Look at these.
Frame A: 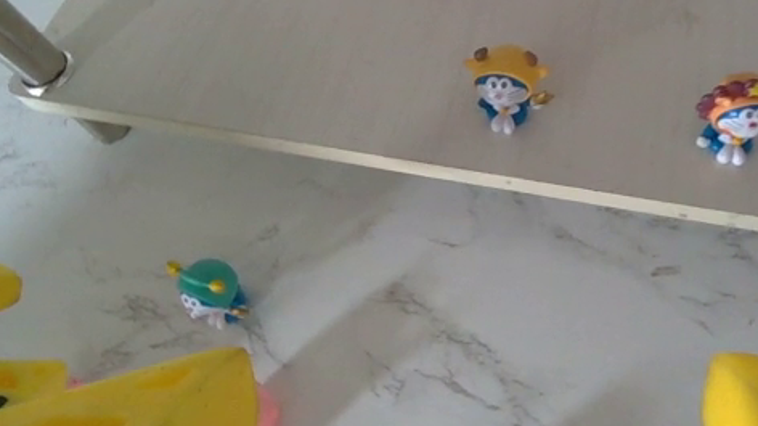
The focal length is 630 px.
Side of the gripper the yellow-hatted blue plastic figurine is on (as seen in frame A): right
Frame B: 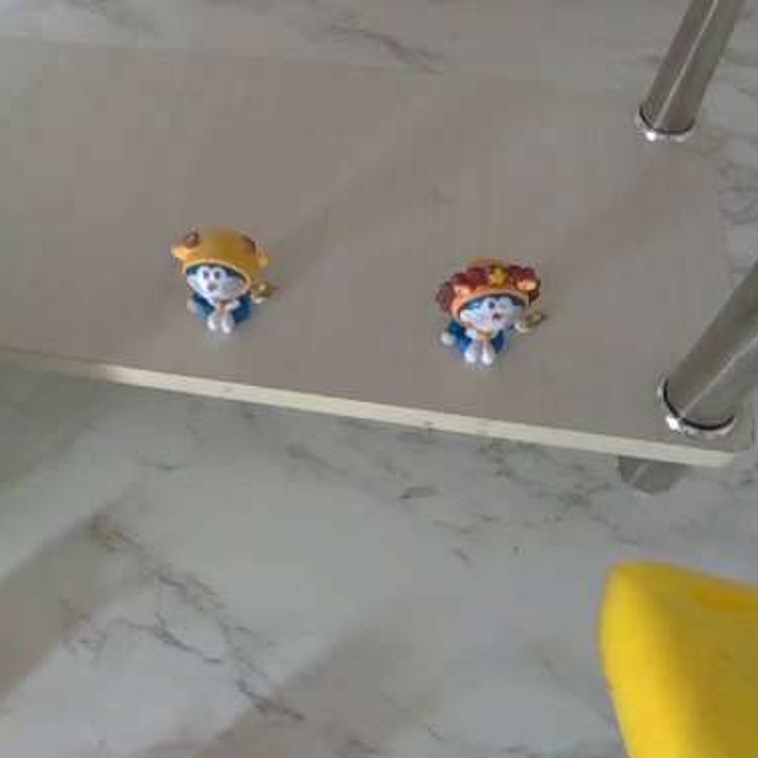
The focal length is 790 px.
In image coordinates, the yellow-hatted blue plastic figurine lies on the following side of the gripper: left.
